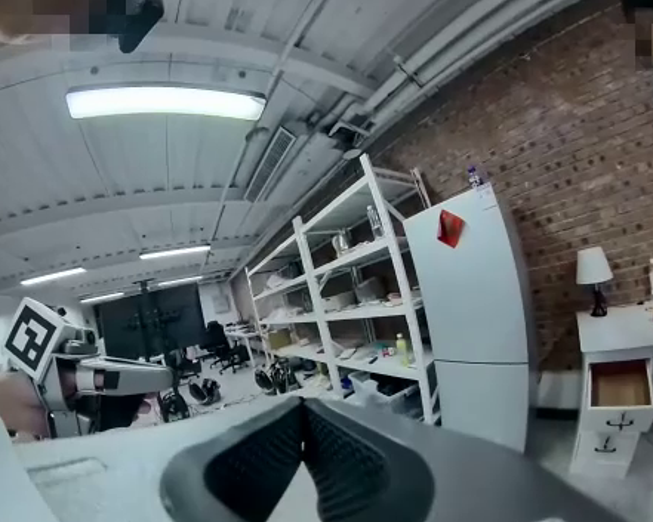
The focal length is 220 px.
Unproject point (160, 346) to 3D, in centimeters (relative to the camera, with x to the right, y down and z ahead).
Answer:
(-177.5, 89.1, 189.1)

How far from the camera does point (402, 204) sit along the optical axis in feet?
6.610

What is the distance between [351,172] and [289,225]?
1.607m

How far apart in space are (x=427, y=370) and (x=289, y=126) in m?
2.316

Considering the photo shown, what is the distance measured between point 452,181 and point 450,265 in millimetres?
895

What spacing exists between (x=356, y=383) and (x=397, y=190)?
162.9 cm

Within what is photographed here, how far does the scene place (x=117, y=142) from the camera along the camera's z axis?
1451 millimetres

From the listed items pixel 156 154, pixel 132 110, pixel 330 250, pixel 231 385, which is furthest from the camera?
pixel 231 385

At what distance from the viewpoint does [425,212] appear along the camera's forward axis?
1.202 metres

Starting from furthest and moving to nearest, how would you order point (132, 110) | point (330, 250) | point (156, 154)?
point (330, 250), point (156, 154), point (132, 110)

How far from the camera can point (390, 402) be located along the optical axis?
4.133 ft

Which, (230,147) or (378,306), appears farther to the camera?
(230,147)

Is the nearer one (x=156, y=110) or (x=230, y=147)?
(x=156, y=110)

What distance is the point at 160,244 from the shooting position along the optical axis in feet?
12.446

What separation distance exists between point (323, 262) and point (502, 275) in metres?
2.274

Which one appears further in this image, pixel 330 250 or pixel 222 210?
pixel 222 210

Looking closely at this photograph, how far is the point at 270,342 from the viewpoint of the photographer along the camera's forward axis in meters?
3.008

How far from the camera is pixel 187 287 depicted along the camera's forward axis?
226.8 cm

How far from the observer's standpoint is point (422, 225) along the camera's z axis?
4.032 feet

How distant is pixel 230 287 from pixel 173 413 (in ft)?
13.653

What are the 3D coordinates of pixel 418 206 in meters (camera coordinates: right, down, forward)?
(0.792, -0.480, 1.889)

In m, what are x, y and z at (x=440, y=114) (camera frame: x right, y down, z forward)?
(0.937, -1.201, 1.610)

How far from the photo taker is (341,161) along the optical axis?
2.344m
